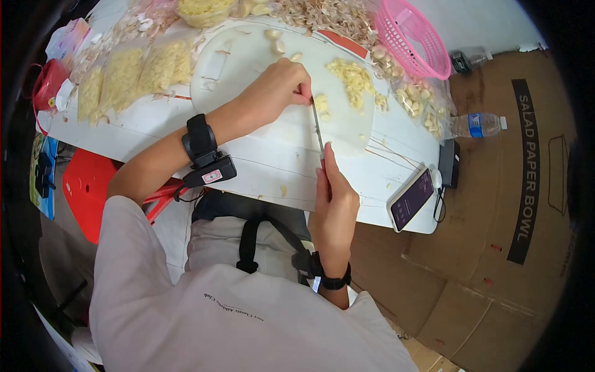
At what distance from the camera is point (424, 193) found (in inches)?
14.80

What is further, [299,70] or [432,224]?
[432,224]

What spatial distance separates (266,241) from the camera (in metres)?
0.38

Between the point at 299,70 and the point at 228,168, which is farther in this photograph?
the point at 228,168

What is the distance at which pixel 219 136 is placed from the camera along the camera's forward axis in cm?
19.7

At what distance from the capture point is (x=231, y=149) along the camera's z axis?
0.26 metres

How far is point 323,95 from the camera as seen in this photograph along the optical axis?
0.29 meters

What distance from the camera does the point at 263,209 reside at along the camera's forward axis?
1.452ft

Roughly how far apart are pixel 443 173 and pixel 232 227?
0.53 meters

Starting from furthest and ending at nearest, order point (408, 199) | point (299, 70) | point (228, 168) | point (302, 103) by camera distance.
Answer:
1. point (408, 199)
2. point (302, 103)
3. point (228, 168)
4. point (299, 70)

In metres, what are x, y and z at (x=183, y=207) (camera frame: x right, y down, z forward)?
(-0.577, 0.114, 0.882)

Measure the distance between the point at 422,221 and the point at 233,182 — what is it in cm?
48.5

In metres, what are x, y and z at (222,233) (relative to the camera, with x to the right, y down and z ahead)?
(-0.143, 0.097, 0.361)

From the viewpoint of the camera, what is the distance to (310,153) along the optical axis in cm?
30.1

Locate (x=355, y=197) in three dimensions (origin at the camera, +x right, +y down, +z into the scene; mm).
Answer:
(78, 14, 230)

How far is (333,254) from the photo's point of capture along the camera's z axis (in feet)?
0.79

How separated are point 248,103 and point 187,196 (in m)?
0.85

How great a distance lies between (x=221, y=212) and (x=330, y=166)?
263 mm

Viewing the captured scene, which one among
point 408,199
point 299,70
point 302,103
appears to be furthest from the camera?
point 408,199

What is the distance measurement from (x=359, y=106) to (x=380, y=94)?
0.07m

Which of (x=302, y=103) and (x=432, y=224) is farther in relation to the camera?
(x=432, y=224)

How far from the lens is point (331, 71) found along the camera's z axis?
0.956ft

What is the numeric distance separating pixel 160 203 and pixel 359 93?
2.667 ft
